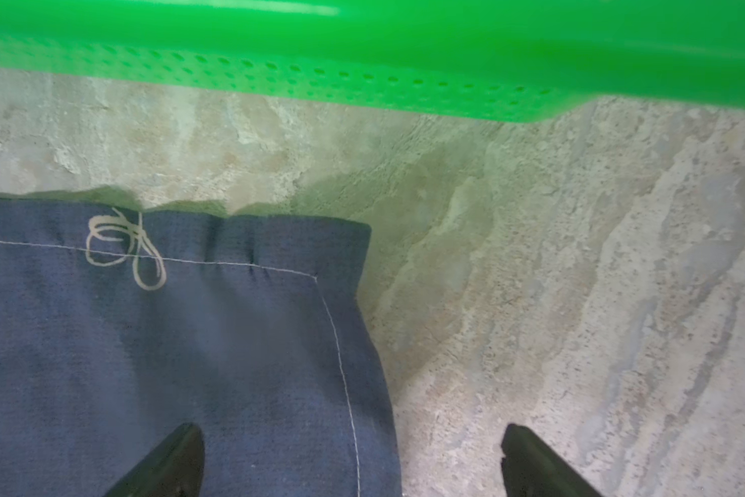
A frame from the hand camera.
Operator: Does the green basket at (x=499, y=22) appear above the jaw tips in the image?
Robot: yes
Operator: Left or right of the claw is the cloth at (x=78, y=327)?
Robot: left
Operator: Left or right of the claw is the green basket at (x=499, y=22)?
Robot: right
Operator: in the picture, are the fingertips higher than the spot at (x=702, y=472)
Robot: yes
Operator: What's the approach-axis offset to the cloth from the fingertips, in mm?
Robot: 50
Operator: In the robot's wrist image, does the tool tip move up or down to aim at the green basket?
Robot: up
